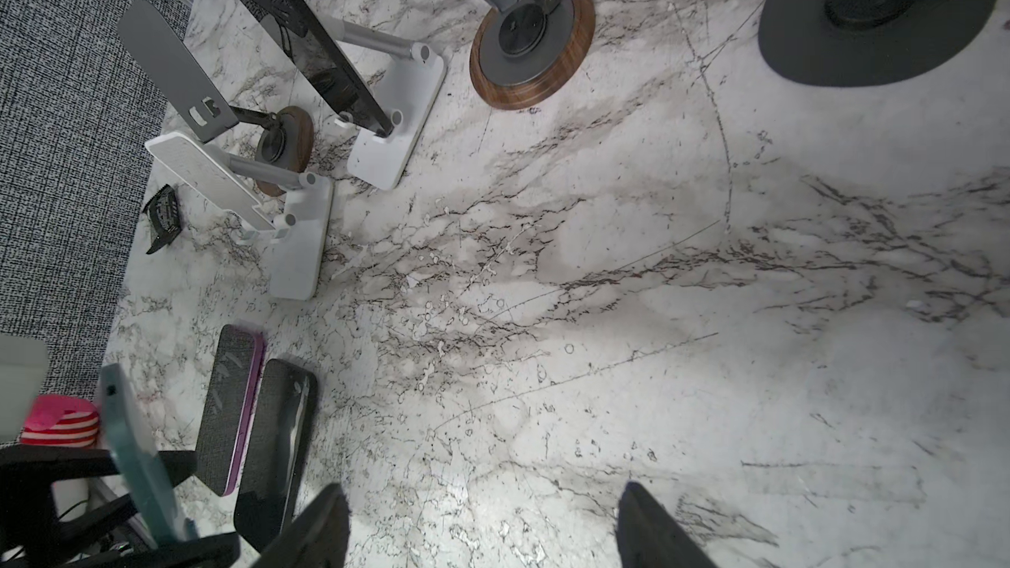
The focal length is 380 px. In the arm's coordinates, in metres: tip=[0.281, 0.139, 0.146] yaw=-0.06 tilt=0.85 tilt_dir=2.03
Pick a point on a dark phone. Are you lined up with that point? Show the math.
Dark phone: at (274, 451)
Going straight down, the gripper lands at: (595, 443)
Gap right in the picture ≈ -0.268 m
Gap up in the picture ≈ -0.020 m
Picture right, in the arm's axes = (cos(yaw), sin(yaw)) = (cos(-0.06), sin(-0.06)) = (0.998, -0.060)
Picture up, in the arm's axes = (-sin(yaw), cos(yaw)) = (0.060, 0.998)
Move = gap right × picture right + gap up × picture up = -0.268 × (0.998, -0.060) + (-0.020) × (0.060, 0.998) = (-0.269, -0.004) m
Goal = tip + move = (0.281, 0.139) + (-0.269, -0.004) = (0.012, 0.135) m
Distance to move = √((-0.269)² + (-0.004)²) = 0.269 m
Lined up (within 0.02 m)? 0.269 ≥ 0.02, so no
